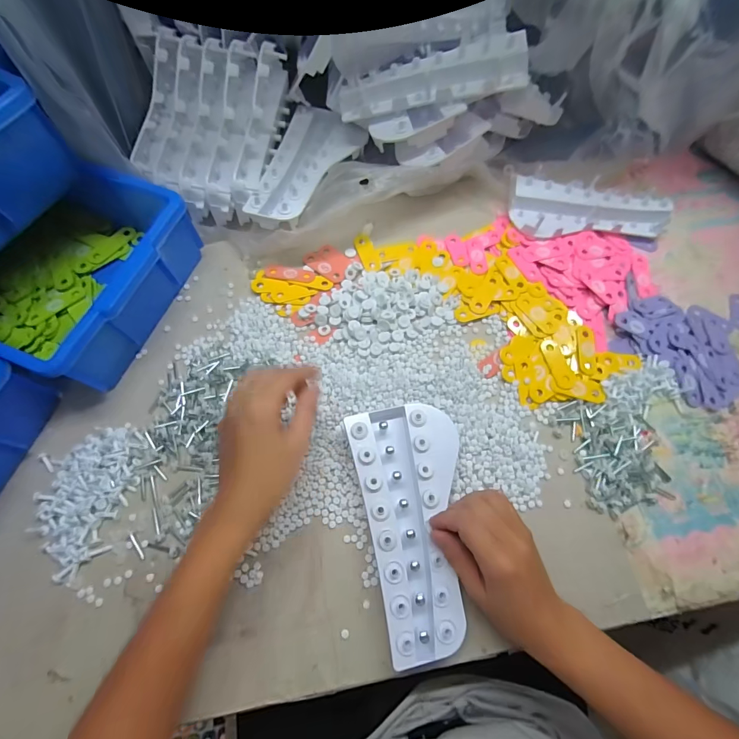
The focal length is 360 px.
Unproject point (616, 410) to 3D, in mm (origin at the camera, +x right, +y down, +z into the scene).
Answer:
(289, 48, 428)

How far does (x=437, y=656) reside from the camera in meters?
0.317

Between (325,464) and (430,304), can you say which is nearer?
(325,464)

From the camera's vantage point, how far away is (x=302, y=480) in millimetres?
398

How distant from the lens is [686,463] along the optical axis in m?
0.418

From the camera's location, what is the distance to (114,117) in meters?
0.435

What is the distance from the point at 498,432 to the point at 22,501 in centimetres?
52.0

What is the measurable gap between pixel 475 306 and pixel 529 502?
0.247 m

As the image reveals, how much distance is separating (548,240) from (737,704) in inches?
26.80

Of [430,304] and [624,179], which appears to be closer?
[430,304]

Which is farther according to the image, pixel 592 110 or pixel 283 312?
pixel 592 110

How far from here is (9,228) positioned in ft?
1.285

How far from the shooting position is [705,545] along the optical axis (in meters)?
0.381

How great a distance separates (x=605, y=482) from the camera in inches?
15.67

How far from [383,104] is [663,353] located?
475 mm

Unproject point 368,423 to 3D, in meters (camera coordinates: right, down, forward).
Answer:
(-0.001, 0.058, 0.393)

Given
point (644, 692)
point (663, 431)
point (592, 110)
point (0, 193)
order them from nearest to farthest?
point (644, 692), point (0, 193), point (663, 431), point (592, 110)

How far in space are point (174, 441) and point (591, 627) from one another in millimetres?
449

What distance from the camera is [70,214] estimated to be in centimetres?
50.6

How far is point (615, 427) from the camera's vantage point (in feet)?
1.384

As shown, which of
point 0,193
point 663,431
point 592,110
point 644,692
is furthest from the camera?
point 592,110

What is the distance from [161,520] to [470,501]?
0.319 meters

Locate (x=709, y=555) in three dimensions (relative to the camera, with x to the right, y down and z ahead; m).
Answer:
(0.351, 0.193, 0.378)
